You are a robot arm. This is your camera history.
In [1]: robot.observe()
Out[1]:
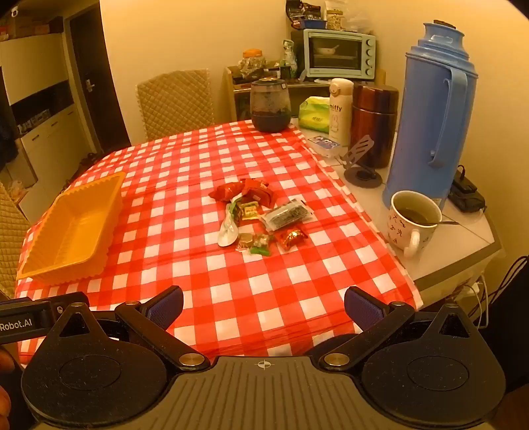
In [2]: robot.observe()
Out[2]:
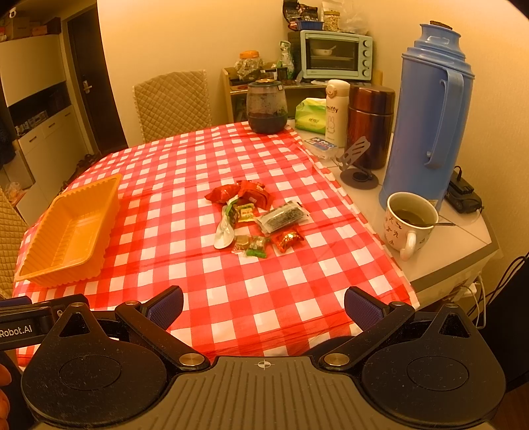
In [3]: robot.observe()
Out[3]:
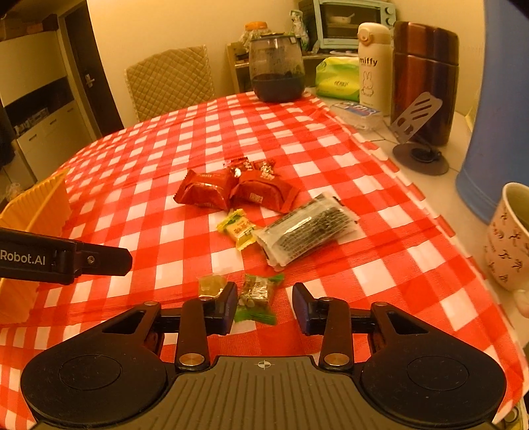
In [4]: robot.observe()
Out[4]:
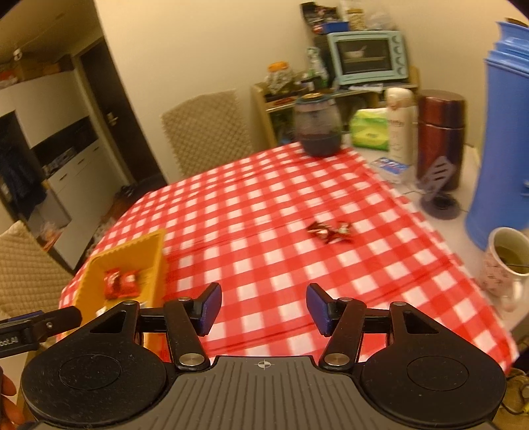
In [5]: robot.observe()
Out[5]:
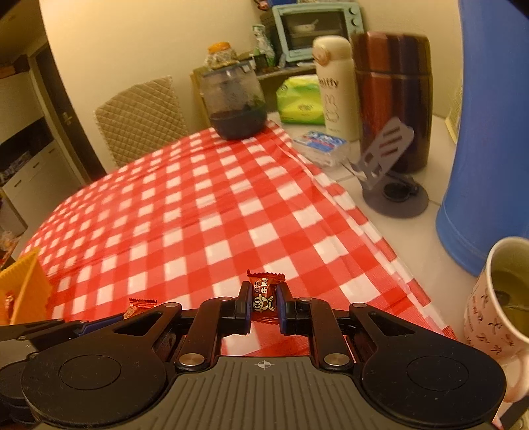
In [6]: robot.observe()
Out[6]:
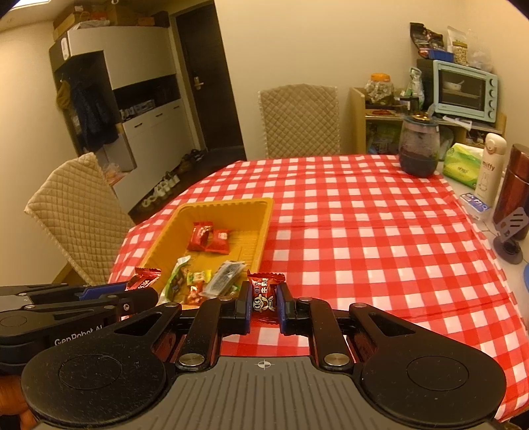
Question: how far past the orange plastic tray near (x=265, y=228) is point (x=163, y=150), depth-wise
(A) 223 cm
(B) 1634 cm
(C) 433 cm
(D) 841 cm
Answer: (A)

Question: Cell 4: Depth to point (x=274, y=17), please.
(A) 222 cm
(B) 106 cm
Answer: (B)

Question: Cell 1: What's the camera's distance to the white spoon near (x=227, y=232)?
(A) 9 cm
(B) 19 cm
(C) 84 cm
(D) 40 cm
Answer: (D)

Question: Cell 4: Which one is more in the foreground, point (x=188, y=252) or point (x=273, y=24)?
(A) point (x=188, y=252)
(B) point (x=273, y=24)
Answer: (A)

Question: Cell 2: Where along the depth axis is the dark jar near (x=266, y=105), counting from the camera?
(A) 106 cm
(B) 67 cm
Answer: (B)

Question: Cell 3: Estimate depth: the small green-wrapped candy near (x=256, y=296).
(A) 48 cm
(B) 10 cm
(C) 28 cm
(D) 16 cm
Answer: (D)

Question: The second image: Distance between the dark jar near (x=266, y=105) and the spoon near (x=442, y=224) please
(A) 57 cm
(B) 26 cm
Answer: (A)

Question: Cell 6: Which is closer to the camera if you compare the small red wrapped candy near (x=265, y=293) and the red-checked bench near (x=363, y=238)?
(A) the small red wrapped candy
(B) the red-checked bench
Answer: (A)

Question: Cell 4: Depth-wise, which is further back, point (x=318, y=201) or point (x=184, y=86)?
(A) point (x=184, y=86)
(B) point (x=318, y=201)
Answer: (A)

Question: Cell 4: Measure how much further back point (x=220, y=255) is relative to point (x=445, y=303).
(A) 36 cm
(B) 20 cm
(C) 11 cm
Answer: (B)

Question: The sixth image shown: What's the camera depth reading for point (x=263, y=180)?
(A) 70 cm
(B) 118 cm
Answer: (A)

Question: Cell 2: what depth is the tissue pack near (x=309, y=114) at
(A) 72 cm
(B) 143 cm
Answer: (A)

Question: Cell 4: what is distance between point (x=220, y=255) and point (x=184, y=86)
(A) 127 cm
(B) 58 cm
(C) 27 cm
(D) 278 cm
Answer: (A)

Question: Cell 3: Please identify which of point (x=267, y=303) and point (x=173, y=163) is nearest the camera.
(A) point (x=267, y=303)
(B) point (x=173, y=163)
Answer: (A)

